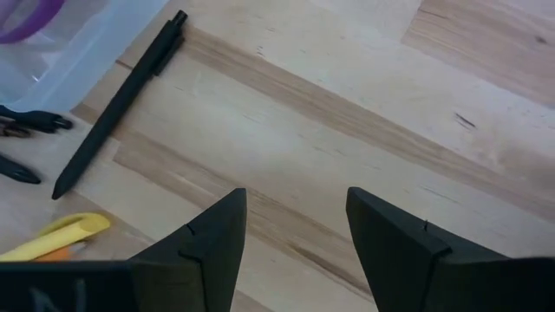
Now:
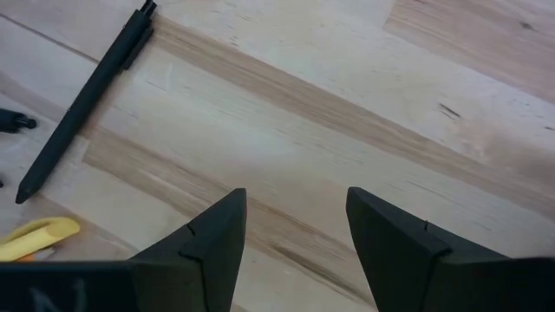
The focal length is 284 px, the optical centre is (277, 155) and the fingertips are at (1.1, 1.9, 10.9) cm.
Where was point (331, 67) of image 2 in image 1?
[351, 76]
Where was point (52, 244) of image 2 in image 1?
[84, 238]
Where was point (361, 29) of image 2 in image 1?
[380, 41]
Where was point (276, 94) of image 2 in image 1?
[297, 101]
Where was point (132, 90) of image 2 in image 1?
[162, 95]
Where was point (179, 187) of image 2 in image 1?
[204, 188]
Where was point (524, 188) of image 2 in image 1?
[538, 197]
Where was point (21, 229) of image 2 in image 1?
[56, 223]
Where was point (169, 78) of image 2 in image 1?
[197, 84]
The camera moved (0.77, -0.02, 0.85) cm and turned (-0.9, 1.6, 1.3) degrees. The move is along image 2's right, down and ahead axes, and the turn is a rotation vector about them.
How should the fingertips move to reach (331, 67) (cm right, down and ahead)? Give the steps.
Same point in image 1: (351, 76)
Lens distortion: small
Corrected for the turn = (351, 76) rotated by (0.9, -1.6, -1.3) degrees = (341, 70)
Disparity in x = 341 - 331 = 10 px
Pixels from centre = 341 - 277 = 64 px
Depth = (focal length × move right - pixels from centre × move ahead) / disparity = (284 × 0.77 - 64 × 0.85) / 10 = (218.68 - 54.4) / 10 = 164.28 / 10 = 16.4 cm
Right of the camera = (x - centre x) × depth / focal length = (331 - 277) × 16.4 / 284 = 3.1 cm
Down from the camera = (y - centre y) × depth / focal length = (67 - 155) × 16.4 / 284 = -5.1 cm
Offset = (right, down, depth) - fingertips = (3.1, -5.1, 16.4) - (1.1, 1.9, 10.9) = (2.0, -7.0, 5.5) cm
Between the fingers? no
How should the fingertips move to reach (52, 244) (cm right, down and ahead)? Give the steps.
Same point in image 1: (84, 238)
Lens distortion: small
Corrected for the turn = (84, 238) rotated by (0.9, -1.6, -1.3) degrees = (75, 239)
Disparity in x = 75 - 52 = 23 px
Pixels from centre = 75 - 277 = -202 px
Depth = (focal length × move right - pixels from centre × move ahead) / disparity = (284 × 0.77 - (-202) × 0.85) / 23 = (218.68 - (-171.7)) / 23 = 390.38 / 23 = 17.0 cm
Right of the camera ≈ -13.7 cm
Down from the camera ≈ 5.4 cm
Offset = (right, down, depth) - fingertips = (-13.7, 5.4, 17.0) - (1.1, 1.9, 10.9) = (-14.8, 3.5, 6.1) cm
Between the fingers? no
